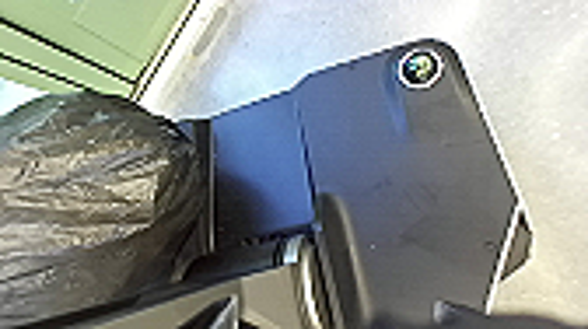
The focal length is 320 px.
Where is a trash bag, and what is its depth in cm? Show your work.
Position in the image: (103, 187)
Edges: (105, 96), (105, 299)
Apparent span = 299 - 96 = 203 px
True span ~ 22.2 cm
Depth = focal length * true span / apparent span = 320 * 22.2 / 203 = 35.0 cm
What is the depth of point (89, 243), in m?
0.306
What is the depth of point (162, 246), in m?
0.359
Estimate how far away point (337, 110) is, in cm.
46.1
